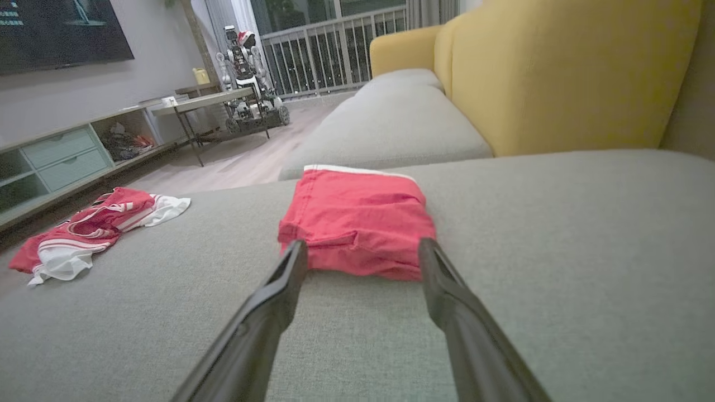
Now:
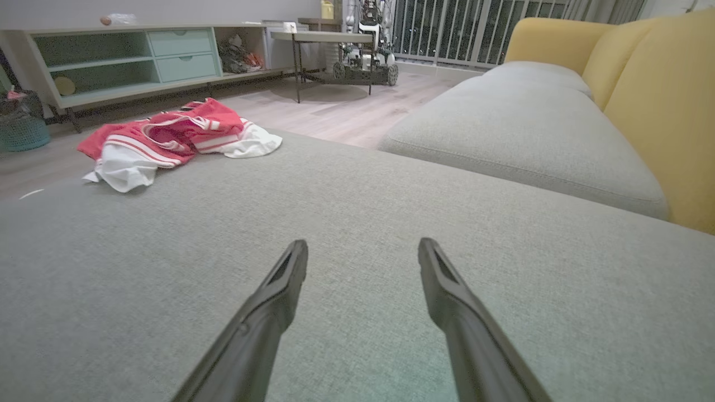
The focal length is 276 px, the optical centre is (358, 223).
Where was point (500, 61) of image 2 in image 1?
[371, 77]
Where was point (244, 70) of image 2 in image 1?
[136, 153]
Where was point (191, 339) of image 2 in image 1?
[164, 332]
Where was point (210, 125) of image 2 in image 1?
[125, 207]
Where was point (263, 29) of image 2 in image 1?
[143, 110]
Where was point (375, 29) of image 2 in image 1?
[253, 80]
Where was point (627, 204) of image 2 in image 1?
[459, 158]
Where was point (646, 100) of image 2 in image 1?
[466, 79]
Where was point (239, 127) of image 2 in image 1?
[151, 201]
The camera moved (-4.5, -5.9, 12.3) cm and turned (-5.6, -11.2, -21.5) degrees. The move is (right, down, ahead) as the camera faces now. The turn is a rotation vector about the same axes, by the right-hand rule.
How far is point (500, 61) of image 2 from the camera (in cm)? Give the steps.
In image 1: (371, 77)
Lens distortion: small
Without the rotation = (371, 77) rotated by (5.6, 11.2, 21.5) degrees = (492, 60)
Shift in x = 492 - 500 = -8 px, too small to triangulate
Depth ≈ 330.6 cm
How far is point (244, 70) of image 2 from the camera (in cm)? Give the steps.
In image 1: (136, 153)
Lens distortion: small
Without the rotation = (136, 153) rotated by (5.6, 11.2, 21.5) degrees = (247, 72)
Shift in x = 247 - 244 = 3 px, too small to triangulate
Depth ≈ 231.3 cm
